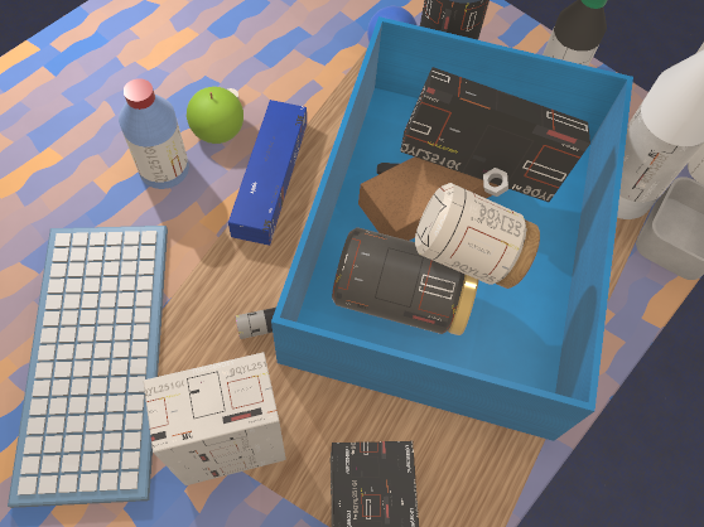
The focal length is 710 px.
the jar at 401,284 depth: 0.713 metres
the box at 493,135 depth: 0.755 metres
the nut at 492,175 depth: 0.782 metres
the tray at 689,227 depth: 0.856 metres
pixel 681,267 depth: 0.815 metres
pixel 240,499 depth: 0.695 metres
